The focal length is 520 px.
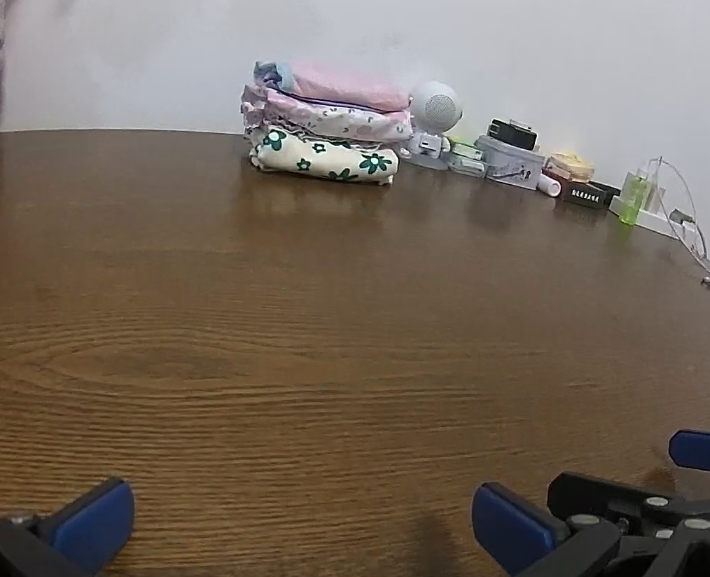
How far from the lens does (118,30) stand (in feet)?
2.033

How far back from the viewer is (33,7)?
1.825 feet

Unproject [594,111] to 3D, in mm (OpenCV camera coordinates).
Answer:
(467, -356, 905)

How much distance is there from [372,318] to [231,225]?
5.85 inches

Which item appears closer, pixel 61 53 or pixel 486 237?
pixel 486 237

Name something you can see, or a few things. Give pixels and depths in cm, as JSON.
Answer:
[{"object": "brown wooden table", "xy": [234, 333], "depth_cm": 24.9}]

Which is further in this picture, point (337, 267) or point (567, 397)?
point (337, 267)

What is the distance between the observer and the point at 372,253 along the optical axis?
0.385m

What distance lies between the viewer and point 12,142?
0.537m

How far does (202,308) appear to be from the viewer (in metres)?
0.264

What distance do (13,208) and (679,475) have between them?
1.594ft

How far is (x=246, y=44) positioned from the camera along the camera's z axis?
68.9cm

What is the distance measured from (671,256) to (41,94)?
3.198ft

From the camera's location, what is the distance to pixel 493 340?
30.5 cm

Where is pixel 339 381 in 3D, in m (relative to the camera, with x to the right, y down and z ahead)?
(-0.007, 0.042, 0.233)

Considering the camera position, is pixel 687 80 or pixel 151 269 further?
pixel 687 80

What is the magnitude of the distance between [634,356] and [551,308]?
0.240 feet

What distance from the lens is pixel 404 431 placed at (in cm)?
21.1
